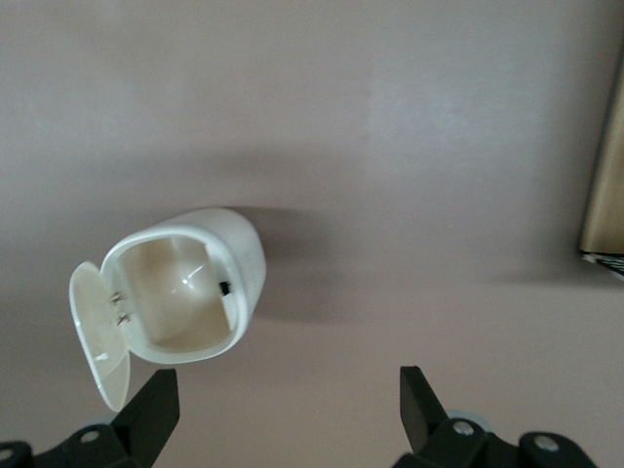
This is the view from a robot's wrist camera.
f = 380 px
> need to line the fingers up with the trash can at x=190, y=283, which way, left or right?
left
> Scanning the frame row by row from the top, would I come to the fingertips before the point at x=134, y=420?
yes
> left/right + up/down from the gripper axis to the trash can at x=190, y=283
left 13.4cm / down 3.6cm
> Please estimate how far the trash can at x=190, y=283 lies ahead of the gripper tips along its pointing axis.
26.6cm
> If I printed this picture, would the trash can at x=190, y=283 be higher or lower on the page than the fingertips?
higher
